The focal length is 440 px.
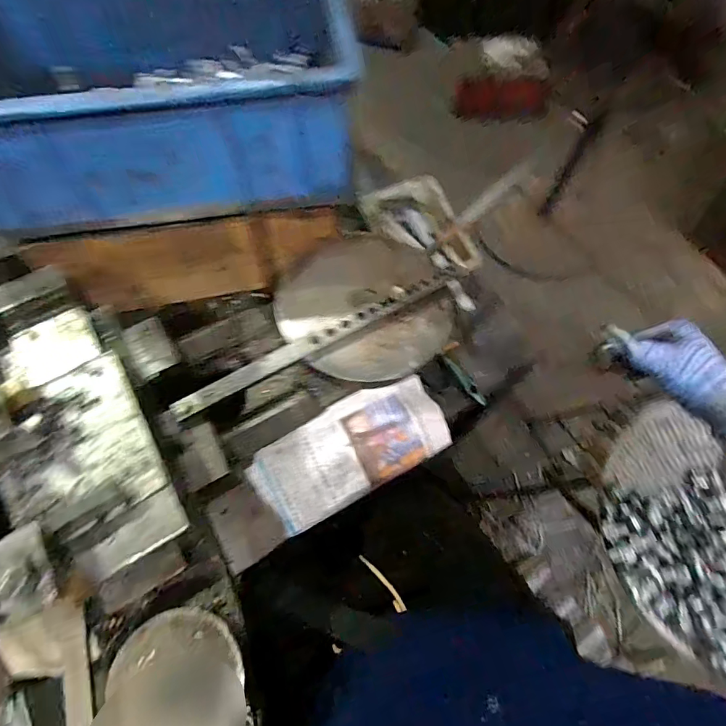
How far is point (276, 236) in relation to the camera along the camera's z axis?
555 millimetres

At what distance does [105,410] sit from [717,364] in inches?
20.82

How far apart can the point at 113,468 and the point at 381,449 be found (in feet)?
0.961

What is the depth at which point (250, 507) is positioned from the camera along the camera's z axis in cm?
51.2

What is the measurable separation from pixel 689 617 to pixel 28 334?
2.661 ft

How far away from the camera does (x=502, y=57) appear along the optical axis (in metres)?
1.778

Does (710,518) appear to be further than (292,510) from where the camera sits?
Yes

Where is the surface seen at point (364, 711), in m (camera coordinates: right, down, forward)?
(0.001, 0.329, 0.419)

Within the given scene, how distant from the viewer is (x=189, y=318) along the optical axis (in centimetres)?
63.8

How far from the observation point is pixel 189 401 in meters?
0.428

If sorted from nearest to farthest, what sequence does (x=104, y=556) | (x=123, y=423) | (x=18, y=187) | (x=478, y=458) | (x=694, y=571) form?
(x=104, y=556), (x=123, y=423), (x=18, y=187), (x=694, y=571), (x=478, y=458)

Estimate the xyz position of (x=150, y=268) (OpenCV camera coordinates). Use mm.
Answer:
(-274, -121, 573)

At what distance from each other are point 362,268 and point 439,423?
8.54 inches

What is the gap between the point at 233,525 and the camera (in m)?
0.503

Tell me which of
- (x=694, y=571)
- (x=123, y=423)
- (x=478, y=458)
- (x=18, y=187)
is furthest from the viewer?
(x=478, y=458)

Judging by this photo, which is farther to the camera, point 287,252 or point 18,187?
point 287,252

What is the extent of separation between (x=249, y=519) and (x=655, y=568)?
499mm

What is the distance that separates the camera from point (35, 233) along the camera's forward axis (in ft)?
1.548

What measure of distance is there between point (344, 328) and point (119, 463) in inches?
9.32

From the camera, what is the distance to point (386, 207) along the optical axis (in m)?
0.703

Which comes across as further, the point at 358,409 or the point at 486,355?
the point at 486,355

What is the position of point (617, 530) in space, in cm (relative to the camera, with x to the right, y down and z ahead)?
(32.4, 21.4, 56.8)

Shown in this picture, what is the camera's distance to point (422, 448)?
0.566m
